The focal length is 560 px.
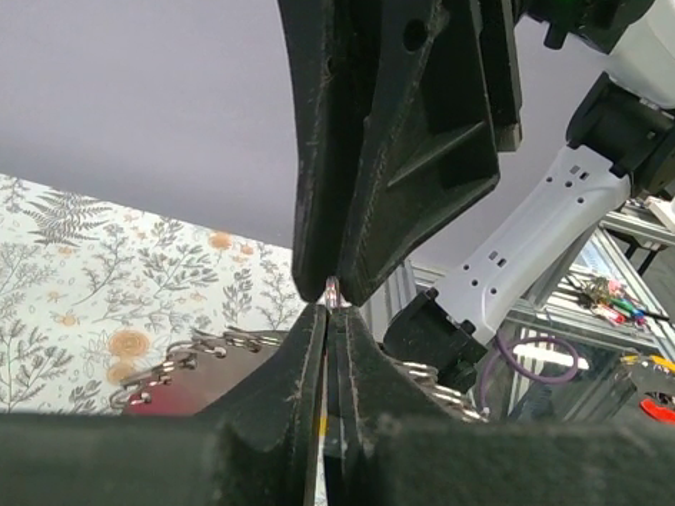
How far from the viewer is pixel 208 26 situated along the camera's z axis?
67.7cm

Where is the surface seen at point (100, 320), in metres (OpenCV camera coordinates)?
(-0.247, 0.071, 0.578)

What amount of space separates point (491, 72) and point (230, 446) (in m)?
0.17

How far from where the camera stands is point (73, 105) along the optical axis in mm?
730

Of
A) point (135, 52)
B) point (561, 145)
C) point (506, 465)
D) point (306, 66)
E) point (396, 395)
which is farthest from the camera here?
point (561, 145)

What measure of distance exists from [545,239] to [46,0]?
2.076ft

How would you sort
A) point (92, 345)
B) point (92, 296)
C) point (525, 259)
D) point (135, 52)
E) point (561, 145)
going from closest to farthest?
point (525, 259) → point (92, 345) → point (92, 296) → point (135, 52) → point (561, 145)

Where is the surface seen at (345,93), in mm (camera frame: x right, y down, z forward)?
(3, -54, 189)

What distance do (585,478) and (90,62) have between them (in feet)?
2.58

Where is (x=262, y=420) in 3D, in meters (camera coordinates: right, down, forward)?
(-0.010, 0.022, 0.074)

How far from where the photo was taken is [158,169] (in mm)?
780

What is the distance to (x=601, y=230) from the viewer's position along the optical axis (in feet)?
4.00

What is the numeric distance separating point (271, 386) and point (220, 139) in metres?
0.70

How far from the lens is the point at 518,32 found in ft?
2.24

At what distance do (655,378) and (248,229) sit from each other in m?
0.62

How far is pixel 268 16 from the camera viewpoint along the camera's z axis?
669mm

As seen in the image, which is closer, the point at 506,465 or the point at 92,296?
the point at 506,465

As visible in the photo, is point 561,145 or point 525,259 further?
point 561,145

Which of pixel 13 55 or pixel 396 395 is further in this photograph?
pixel 13 55

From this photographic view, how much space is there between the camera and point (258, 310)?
0.67 m

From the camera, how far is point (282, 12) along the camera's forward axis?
7.34 inches

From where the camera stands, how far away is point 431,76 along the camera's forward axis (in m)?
0.17
